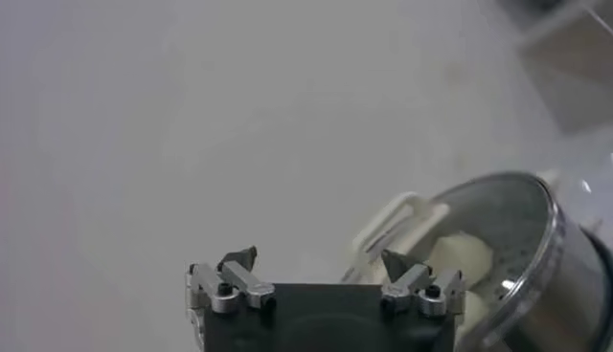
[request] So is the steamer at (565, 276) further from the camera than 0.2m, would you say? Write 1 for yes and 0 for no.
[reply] 1
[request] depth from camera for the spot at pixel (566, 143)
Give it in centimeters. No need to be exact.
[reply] It's about 78cm away.
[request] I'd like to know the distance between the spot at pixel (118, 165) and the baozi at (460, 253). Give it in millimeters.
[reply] I get 648mm.
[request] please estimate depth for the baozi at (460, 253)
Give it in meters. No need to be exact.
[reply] Its depth is about 0.44m.
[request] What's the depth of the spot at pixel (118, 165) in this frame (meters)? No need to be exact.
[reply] Its depth is about 0.64m.
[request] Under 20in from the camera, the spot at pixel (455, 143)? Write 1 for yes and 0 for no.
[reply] 0
